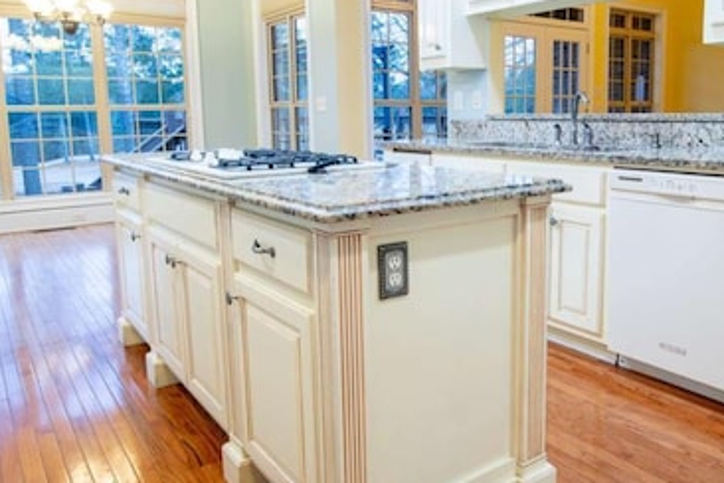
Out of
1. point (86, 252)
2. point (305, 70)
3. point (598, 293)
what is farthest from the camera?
point (305, 70)

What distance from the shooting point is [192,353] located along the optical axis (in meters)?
2.16

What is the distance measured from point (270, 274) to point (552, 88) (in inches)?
176

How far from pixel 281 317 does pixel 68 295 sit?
293 cm

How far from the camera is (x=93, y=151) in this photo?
6504mm

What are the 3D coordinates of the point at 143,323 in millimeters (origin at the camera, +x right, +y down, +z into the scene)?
(-929, 343, 2791)

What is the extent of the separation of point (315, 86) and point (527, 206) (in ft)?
14.3

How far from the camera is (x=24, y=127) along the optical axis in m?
6.12

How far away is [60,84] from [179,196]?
4949 millimetres

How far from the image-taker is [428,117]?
6308 mm

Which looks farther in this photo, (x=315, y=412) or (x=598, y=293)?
(x=598, y=293)

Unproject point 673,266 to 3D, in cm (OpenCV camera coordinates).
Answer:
(114, 9, 215)

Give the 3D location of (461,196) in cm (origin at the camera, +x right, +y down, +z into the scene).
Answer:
(23, -10, 135)

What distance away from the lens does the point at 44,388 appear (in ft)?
8.73

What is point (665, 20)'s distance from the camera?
6.08 m

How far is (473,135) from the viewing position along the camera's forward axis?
3773 millimetres

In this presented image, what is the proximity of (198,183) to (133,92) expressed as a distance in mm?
5348

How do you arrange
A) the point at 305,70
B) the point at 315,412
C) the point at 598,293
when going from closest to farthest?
the point at 315,412
the point at 598,293
the point at 305,70

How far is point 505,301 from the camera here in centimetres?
156

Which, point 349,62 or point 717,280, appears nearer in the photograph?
point 717,280

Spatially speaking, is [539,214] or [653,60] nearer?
[539,214]

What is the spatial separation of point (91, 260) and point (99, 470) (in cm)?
305

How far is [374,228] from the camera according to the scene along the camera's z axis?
1302 millimetres
